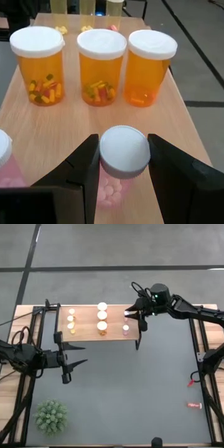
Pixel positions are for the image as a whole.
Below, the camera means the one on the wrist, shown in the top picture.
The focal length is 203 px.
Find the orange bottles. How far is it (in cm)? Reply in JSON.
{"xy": [101, 64], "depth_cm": 18.4}
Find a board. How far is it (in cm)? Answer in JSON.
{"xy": [67, 133], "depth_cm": 19.3}
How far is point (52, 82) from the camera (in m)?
0.197
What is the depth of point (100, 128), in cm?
20.1
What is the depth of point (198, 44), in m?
2.395
